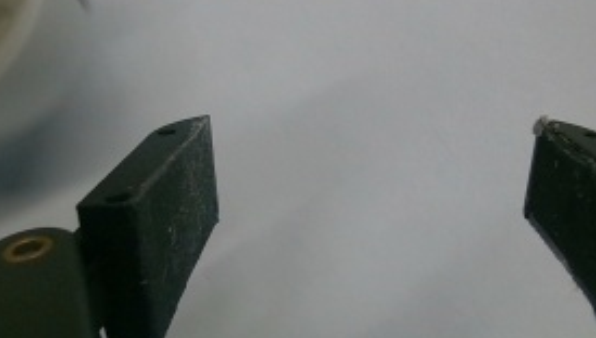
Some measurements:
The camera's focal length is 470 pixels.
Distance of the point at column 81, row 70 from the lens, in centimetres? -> Roughly 17.5 cm.
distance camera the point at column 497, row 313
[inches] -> Roughly 6.7 in.
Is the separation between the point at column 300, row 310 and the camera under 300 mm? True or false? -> True.
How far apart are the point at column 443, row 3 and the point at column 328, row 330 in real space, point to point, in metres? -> Roughly 0.160 m.
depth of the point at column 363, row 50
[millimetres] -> Roughly 201 mm.
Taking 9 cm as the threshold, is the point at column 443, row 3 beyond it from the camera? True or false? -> True.
